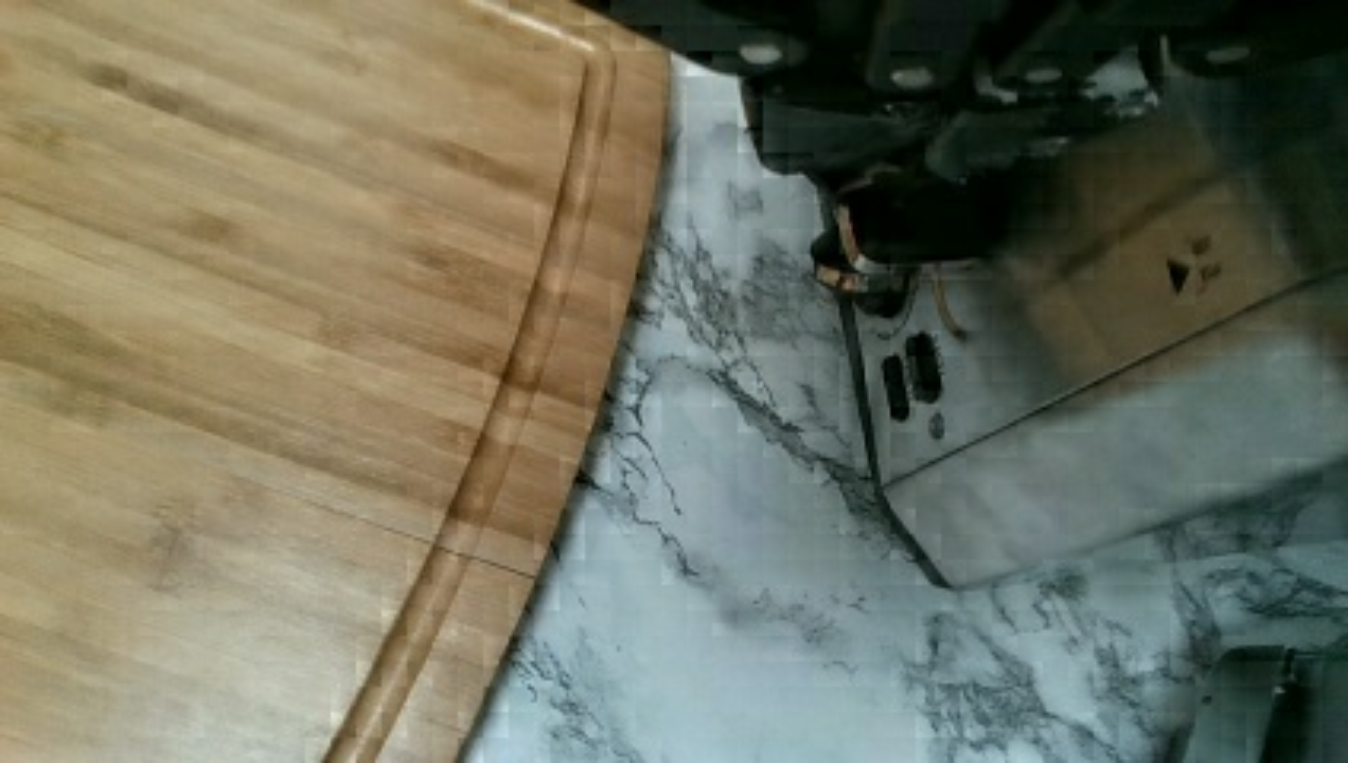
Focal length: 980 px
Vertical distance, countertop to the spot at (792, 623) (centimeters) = 0.0
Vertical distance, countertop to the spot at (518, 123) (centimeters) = 1.8
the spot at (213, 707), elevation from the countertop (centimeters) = 1.7
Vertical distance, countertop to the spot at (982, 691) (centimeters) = 0.0
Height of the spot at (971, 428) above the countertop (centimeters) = 7.5
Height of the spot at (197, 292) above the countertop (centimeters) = 1.7
